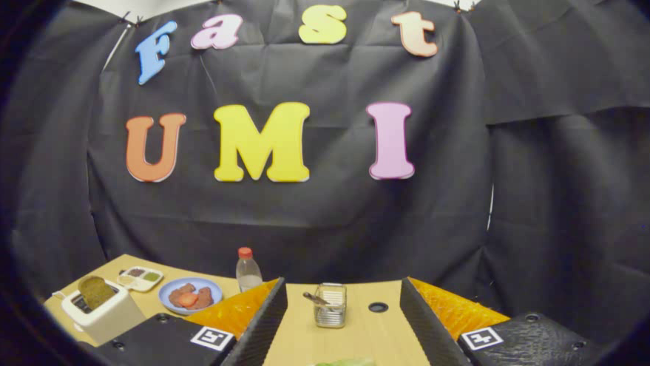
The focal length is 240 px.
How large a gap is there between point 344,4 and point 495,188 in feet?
3.631

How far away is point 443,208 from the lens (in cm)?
80.8

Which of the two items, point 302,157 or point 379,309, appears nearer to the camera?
point 379,309

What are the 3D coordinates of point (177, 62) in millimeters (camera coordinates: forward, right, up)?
(769, -684, 599)

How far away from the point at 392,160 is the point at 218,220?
690 millimetres

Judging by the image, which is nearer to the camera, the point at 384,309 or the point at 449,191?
the point at 384,309

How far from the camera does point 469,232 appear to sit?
770 millimetres

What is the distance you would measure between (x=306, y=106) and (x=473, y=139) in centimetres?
63.6

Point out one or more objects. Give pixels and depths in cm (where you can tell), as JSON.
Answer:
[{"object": "white toaster", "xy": [103, 313]}, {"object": "small white dish", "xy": [140, 278]}, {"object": "clear bottle", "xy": [248, 270]}, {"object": "metal wire holder", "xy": [335, 307]}, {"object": "blue plate", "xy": [191, 294], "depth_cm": 53.9}]

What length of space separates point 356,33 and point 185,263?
1.299 m

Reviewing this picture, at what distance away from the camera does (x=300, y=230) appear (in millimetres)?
836

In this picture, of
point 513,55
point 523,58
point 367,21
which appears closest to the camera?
point 523,58

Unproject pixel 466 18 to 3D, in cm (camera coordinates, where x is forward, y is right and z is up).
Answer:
(72.7, 66.9, 93.4)

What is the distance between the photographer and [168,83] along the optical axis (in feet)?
2.556

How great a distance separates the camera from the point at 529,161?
0.553 meters

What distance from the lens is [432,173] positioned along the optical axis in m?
0.815

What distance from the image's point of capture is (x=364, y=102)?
80.4cm

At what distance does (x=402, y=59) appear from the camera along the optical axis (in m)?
0.783
